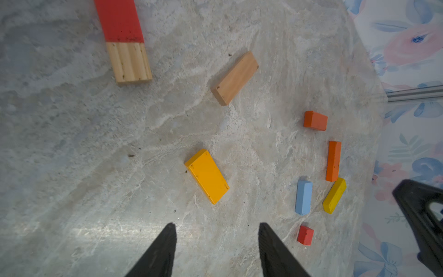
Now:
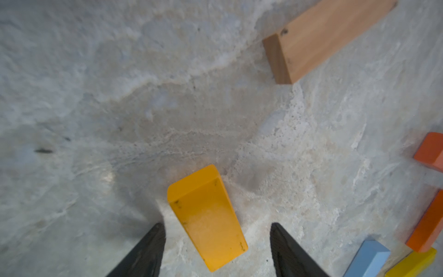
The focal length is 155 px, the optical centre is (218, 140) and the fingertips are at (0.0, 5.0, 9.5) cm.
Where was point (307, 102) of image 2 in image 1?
[237, 110]
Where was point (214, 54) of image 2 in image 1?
[193, 100]
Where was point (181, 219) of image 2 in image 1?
[195, 174]
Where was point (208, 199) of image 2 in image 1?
[205, 162]
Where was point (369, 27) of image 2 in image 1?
[251, 77]
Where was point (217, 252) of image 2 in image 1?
[215, 191]
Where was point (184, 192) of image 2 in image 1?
[194, 160]
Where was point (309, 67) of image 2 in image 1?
[232, 96]
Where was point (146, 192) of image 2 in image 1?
[174, 169]
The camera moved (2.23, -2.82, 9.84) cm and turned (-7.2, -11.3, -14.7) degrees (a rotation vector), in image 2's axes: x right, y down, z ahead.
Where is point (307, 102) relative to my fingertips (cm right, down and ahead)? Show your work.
In image 1: (237, 110)
Lens distortion: small, but non-square pixels can throw off triangulation
Depth by eye ≈ 10.1 cm
Right of the camera = (x - centre x) × depth / focal length = (307 - 218) × 10.1 / 155 = 5.8 cm
Down from the camera = (y - centre y) × depth / focal length = (102 - 140) × 10.1 / 155 = -2.5 cm
Offset = (right, down, depth) - fingertips = (5.8, -2.5, 10.1) - (0.0, 5.0, 9.5) = (5.8, -7.5, 0.6) cm
Is that point where the fingertips would close? no
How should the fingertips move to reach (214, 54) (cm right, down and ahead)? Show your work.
In image 1: (193, 100)
Lens distortion: small
Corrected for the turn = (193, 100) rotated by (7.2, 11.3, 14.7) degrees = (237, 78)
Shift in y = 78 - 54 = 24 px
Pixels from centre = 78 - 140 = -62 px
Depth = (focal length × move down - pixels from centre × move ahead) / shift = (155 × (-2.82) - (-62) × 9.84) / 24 = (-437.1 - (-610.08)) / 24 = 172.98 / 24 = 7.2 cm
Right of the camera ≈ -0.2 cm
Down from the camera ≈ -3.8 cm
Offset = (right, down, depth) - fingertips = (-0.2, -3.8, 7.2) - (0.0, 5.0, 9.5) = (-0.2, -8.8, -2.3) cm
Is that point where the fingertips would close? no
